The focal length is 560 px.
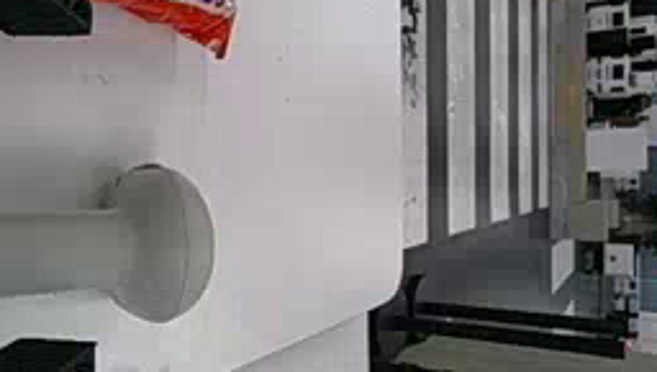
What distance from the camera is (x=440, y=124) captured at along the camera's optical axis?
302.1 cm

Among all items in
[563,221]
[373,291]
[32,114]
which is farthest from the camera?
[563,221]

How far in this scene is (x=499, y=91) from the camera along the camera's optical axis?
4143 millimetres

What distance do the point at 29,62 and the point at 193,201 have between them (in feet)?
0.328

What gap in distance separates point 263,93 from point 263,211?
8.2 cm

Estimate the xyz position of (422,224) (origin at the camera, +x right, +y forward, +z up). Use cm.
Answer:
(46.2, 280.0, -19.1)

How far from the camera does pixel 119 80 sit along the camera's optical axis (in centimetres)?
28.1

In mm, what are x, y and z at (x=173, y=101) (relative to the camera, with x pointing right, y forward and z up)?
(-89, 313, 48)

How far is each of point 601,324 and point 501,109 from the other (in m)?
2.202

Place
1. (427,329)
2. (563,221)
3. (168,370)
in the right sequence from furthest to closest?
1. (563,221)
2. (427,329)
3. (168,370)

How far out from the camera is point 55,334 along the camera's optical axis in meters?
0.251

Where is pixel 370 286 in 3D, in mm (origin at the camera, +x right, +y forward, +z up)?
(39, 531, -95)

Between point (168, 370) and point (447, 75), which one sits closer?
point (168, 370)

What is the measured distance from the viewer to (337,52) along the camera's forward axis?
18.63 inches

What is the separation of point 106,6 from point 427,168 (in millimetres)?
2667

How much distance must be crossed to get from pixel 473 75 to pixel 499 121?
2.324 feet

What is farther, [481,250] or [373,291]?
[481,250]

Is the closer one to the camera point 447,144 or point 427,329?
point 427,329

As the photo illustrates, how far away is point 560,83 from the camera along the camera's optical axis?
21.419ft

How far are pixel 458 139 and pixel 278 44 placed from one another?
3.033 metres

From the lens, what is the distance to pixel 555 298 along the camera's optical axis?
6509 mm

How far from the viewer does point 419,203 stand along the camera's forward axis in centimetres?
277.6

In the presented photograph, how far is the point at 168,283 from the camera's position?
0.214 metres
